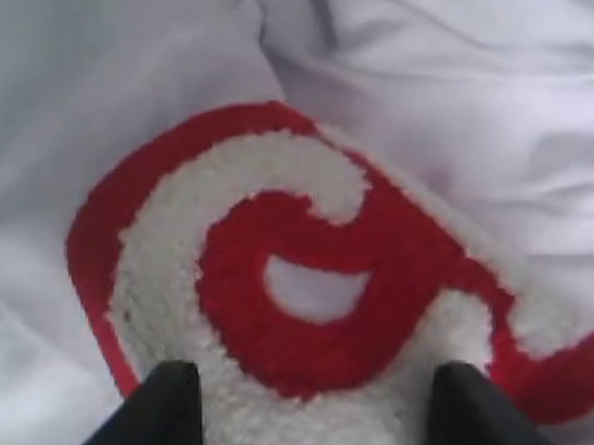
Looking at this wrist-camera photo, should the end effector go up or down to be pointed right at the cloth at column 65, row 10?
Up
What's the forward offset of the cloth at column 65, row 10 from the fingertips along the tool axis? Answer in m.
0.072 m
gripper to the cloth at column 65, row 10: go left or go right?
Left
